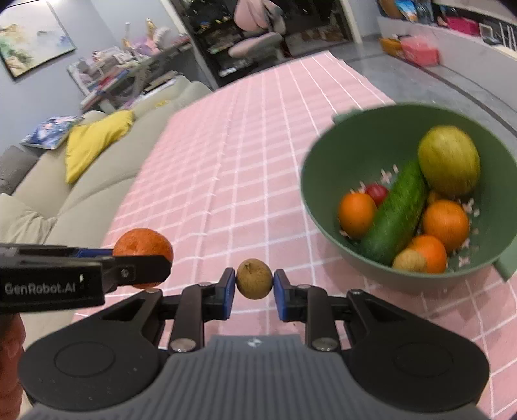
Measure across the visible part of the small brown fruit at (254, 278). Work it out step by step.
Actual span ≈ 2.4 cm
Edge pixels: (254, 258), (254, 299)
Span in pixels = 299 − 258 = 41 px
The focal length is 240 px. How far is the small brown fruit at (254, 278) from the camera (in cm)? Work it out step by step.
Depth = focal length × actual span / span in pixels = 240 × 2.4 / 41 = 14.0 cm
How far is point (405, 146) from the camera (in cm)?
22.6
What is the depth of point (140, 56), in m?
1.825
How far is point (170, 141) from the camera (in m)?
0.660
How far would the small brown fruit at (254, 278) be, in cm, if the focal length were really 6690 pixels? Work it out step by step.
Depth = focal length × actual span / span in pixels = 6690 × 2.4 / 41 = 391.6 cm
